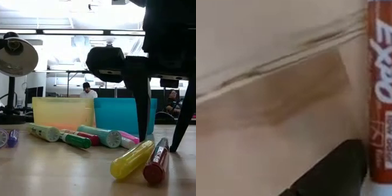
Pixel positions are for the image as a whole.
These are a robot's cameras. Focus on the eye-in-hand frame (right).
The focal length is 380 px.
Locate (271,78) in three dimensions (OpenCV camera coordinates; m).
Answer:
(-0.005, -0.005, 0.099)

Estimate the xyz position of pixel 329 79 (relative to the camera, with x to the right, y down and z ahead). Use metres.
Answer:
(0.009, -0.005, 0.099)

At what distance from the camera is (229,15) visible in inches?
3.85

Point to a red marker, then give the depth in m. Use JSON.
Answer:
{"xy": [384, 88], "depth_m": 0.093}

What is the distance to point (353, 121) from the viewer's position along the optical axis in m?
0.100

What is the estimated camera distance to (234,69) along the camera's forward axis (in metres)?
0.099

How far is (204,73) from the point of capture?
10.0 cm

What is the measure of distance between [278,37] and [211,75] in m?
0.019

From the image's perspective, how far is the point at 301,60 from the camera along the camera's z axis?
0.322ft

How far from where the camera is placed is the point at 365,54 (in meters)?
0.098

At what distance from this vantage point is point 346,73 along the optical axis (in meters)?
0.098

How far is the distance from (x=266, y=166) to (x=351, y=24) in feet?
0.139

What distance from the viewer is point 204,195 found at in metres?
0.103
